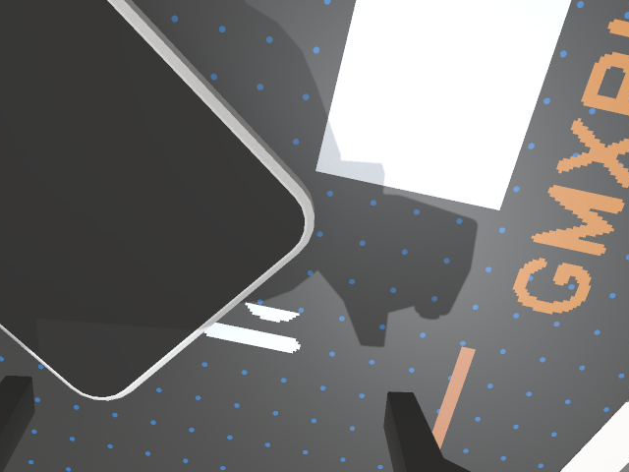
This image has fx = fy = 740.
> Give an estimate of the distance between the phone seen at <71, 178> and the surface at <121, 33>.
3.1 centimeters
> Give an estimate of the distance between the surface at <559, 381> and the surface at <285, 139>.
8.7 centimeters
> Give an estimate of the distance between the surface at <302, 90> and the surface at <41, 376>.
9.3 centimeters
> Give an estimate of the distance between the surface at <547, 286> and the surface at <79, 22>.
11.4 centimeters
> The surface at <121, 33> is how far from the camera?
13.9 centimeters
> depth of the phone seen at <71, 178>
14.9 centimeters
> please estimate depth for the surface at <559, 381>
17.7 centimeters
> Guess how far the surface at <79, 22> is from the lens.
13.8 centimeters
